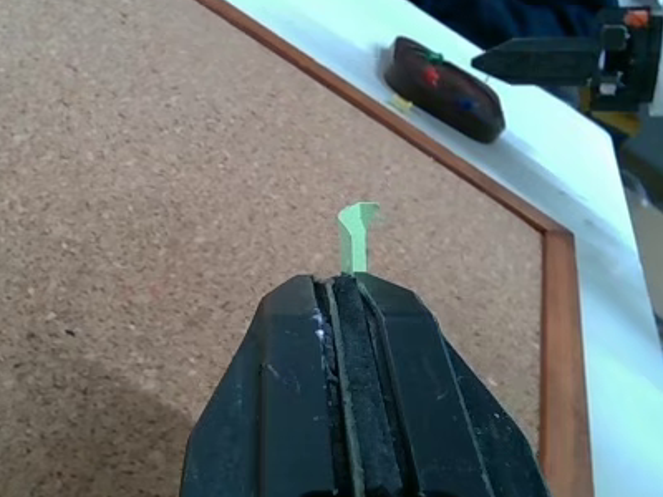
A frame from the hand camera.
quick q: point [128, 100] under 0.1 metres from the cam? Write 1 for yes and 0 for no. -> 0
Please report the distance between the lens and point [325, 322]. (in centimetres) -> ~7.7 centimetres
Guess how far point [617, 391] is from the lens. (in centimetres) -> ~28.9 centimetres
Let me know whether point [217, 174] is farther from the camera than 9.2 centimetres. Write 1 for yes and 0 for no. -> 1
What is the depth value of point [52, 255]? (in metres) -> ~0.161 metres
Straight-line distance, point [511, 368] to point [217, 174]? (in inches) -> ~4.9 inches
